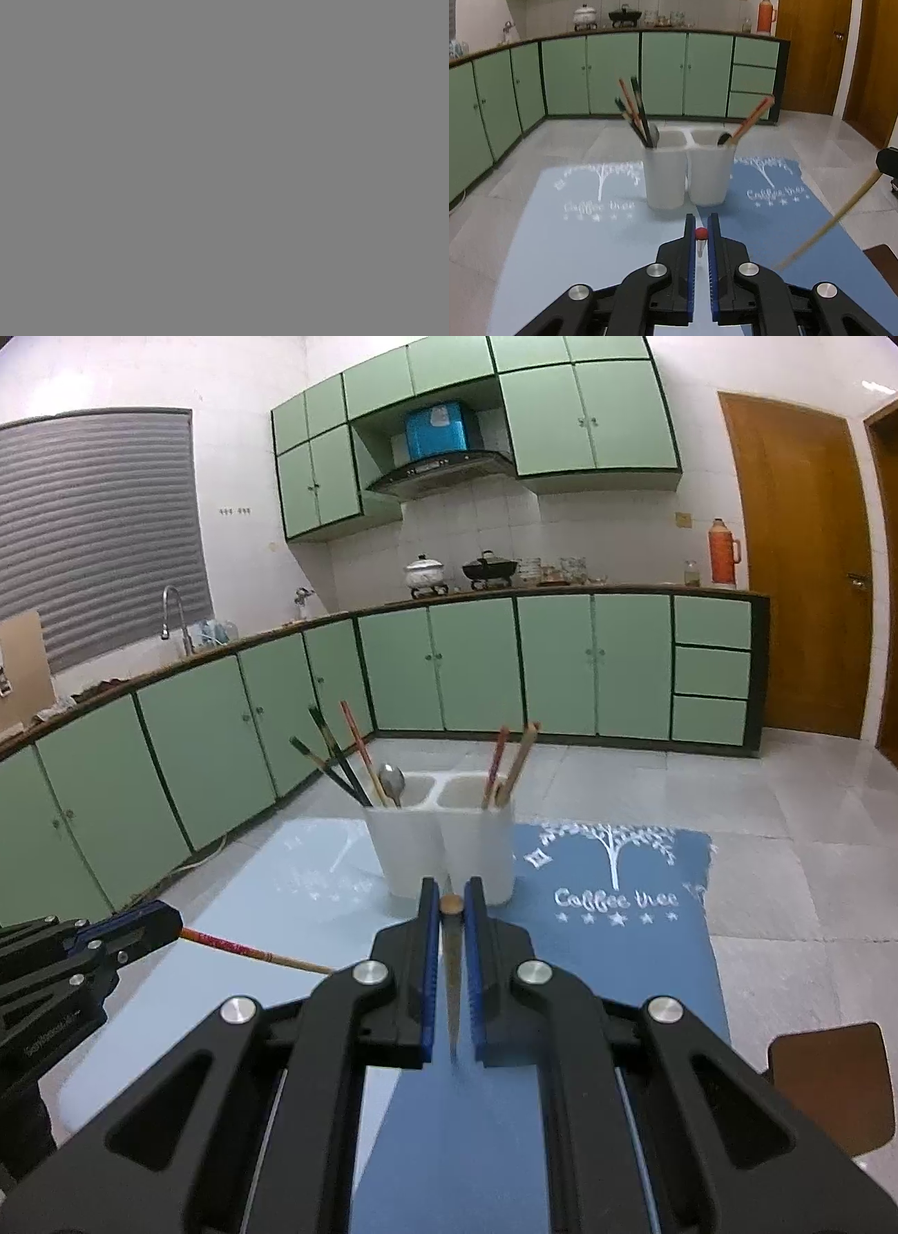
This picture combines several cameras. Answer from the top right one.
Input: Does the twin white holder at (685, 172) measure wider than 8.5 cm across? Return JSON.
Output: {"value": true}
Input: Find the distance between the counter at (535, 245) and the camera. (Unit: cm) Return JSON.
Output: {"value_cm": 31.7}
